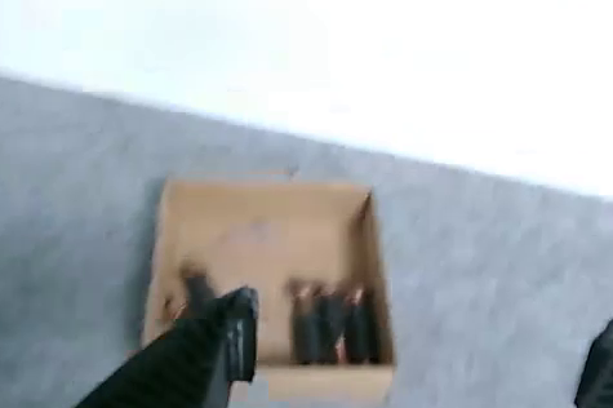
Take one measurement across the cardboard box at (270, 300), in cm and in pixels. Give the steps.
Real size ≈ 15.3 cm
Opposite edges: (268, 389), (273, 182)
Apparent size = √((273 − 268)² + (389 − 182)²) = 207 px
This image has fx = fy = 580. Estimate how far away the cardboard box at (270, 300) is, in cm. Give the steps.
Depth = focal length × real size / apparent size = 580 × 15.3 / 207 = 42.9 cm
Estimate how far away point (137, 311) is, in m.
0.418
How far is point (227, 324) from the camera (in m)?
0.111
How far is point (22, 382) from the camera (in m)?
0.382
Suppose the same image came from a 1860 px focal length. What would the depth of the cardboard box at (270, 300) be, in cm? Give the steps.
Depth = focal length × real size / apparent size = 1860 × 15.3 / 207 = 137.5 cm
